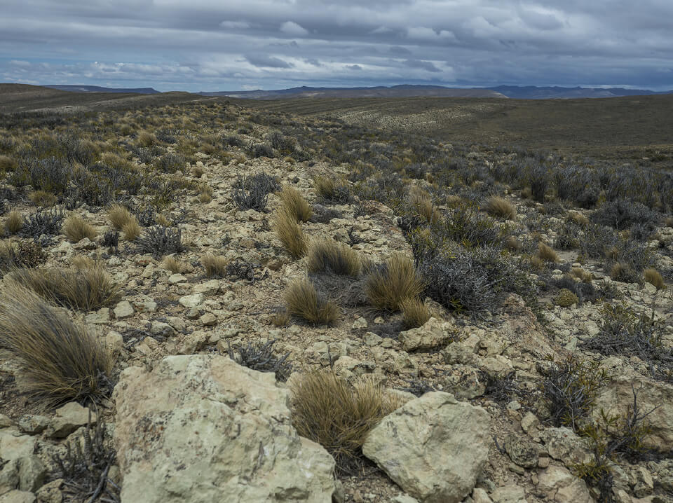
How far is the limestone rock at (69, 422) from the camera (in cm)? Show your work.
Opposite edges: (49, 435), (95, 412)
Physical size ~ 27.7 cm
Size in pixels = sqrt((95 - 49)**2 + (435 - 412)**2) = 51 px
Focal length ~ 370 px
Depth = focal length * physical size / size in pixels = 370 * 27.7 / 51 = 201.0 cm
